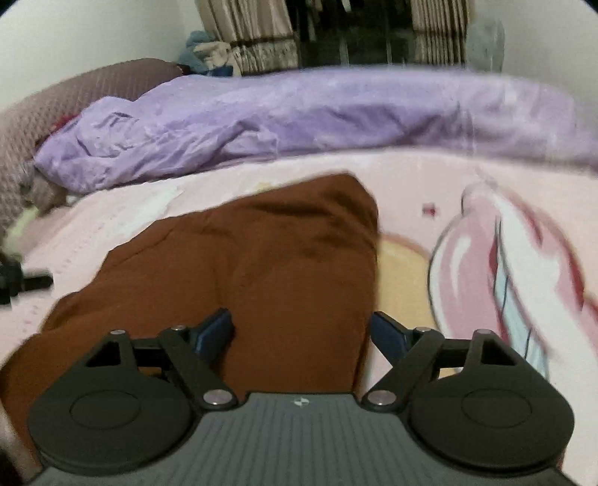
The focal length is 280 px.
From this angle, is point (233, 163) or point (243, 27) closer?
point (233, 163)

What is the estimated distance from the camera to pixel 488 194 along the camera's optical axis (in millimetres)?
324

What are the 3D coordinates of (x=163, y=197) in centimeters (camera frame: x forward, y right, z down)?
(47.0, -25.7, -9.5)

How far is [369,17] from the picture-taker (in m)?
2.229

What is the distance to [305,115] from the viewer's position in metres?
0.514

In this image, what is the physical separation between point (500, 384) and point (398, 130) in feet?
1.615

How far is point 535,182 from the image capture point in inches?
12.84

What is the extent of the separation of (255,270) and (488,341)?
129 mm

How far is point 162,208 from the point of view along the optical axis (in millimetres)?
435

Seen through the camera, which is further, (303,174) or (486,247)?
(303,174)

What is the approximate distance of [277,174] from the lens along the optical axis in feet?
1.467

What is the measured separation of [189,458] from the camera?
0.036 meters

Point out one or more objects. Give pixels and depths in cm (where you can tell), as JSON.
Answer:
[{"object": "brown garment", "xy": [269, 269], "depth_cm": 16.7}, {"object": "pink printed blanket", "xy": [411, 186], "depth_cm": 36.3}, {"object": "brownish pillow", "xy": [75, 97]}]

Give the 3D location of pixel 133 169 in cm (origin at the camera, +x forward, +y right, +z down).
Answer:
(55.1, -39.4, -18.6)

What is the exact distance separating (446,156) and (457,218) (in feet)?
0.584

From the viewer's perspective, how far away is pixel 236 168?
50.0cm

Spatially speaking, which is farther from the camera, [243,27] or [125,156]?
[243,27]

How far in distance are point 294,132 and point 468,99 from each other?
414mm
